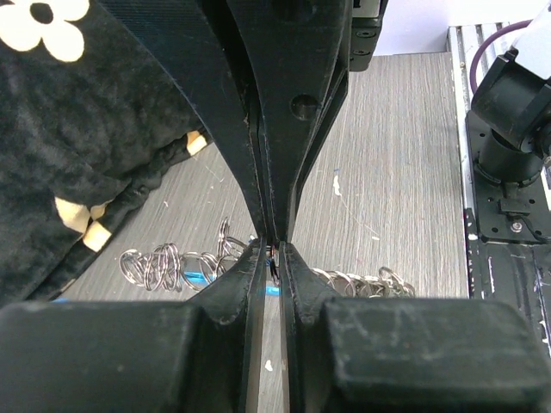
point (158, 105) depth (from camera) = 44.8 cm
lens-to-point (244, 210) distance = 46.1 cm
nearer item, point (141, 93) vs point (216, 42) = point (216, 42)
point (216, 42) → point (158, 105) length = 41.1 cm
depth to point (351, 132) = 49.7 cm
depth to point (411, 218) = 40.2 cm
point (529, 206) depth (from camera) = 36.8 cm
